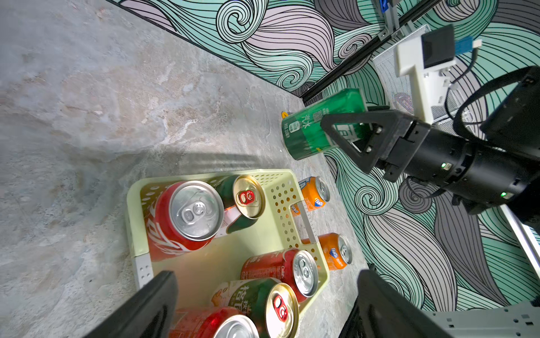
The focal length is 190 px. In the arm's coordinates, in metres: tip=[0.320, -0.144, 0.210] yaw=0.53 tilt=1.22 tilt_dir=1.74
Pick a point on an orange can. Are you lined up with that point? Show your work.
Orange can: pixel (334, 242)
Spot straight below the gripper: (145, 298)
Offset right in the picture ≈ 0.282 m
Offset up in the picture ≈ 0.092 m
Picture right, in the arm's axes = (cos(yaw), sin(yaw)) = (cos(0.53), sin(0.53)) = (0.863, 0.506)
Picture up, in the arm's axes = (-sin(yaw), cos(yaw)) = (-0.506, 0.863)
Move = offset right * picture right + offset up * picture up = 0.282 * (0.863, 0.506) + 0.092 * (-0.506, 0.863) = (0.197, 0.222) m
Target = tip + move = (0.320, -0.144) + (0.197, 0.222) = (0.517, 0.078) m
Distance to move = sqrt(0.197^2 + 0.222^2) = 0.297 m
Lined up (within 0.02 m)? 0.297 >= 0.02, so no
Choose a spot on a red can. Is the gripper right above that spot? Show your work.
Red can: pixel (289, 265)
Spot straight below the gripper: (145, 298)
Offset right in the picture ≈ 0.135 m
Offset up in the picture ≈ 0.035 m
Picture right, in the arm's axes = (cos(yaw), sin(yaw)) = (cos(0.53), sin(0.53)) = (0.863, 0.506)
Picture up, in the arm's axes = (-sin(yaw), cos(yaw)) = (-0.506, 0.863)
Move = offset right * picture right + offset up * picture up = 0.135 * (0.863, 0.506) + 0.035 * (-0.506, 0.863) = (0.099, 0.099) m
Target = tip + move = (0.320, -0.144) + (0.099, 0.099) = (0.419, -0.045) m
Distance to move = sqrt(0.099^2 + 0.099^2) = 0.140 m
Lined up (within 0.02 m)? 0.140 >= 0.02, so no
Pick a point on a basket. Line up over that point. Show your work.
Basket: pixel (203, 268)
Spot straight below the gripper: (145, 298)
Offset right in the picture ≈ 0.064 m
Offset up in the picture ≈ 0.037 m
Picture right, in the arm's axes = (cos(yaw), sin(yaw)) = (cos(0.53), sin(0.53)) = (0.863, 0.506)
Picture up, in the arm's axes = (-sin(yaw), cos(yaw)) = (-0.506, 0.863)
Move = offset right * picture right + offset up * picture up = 0.064 * (0.863, 0.506) + 0.037 * (-0.506, 0.863) = (0.037, 0.064) m
Target = tip + move = (0.320, -0.144) + (0.037, 0.064) = (0.357, -0.080) m
Distance to move = sqrt(0.037^2 + 0.064^2) = 0.074 m
Lined up to begin with (within 0.02 m)? 0.074 >= 0.02, so no
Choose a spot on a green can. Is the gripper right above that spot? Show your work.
Green can: pixel (306, 140)
Spot straight below the gripper: (145, 298)
Offset right in the picture ≈ 0.101 m
Offset up in the picture ≈ 0.172 m
Picture right, in the arm's axes = (cos(yaw), sin(yaw)) = (cos(0.53), sin(0.53)) = (0.863, 0.506)
Picture up, in the arm's axes = (-sin(yaw), cos(yaw)) = (-0.506, 0.863)
Move = offset right * picture right + offset up * picture up = 0.101 * (0.863, 0.506) + 0.172 * (-0.506, 0.863) = (0.000, 0.200) m
Target = tip + move = (0.320, -0.144) + (0.000, 0.200) = (0.320, 0.056) m
Distance to move = sqrt(0.000^2 + 0.200^2) = 0.200 m
Lined up (within 0.02 m)? 0.200 >= 0.02, so no
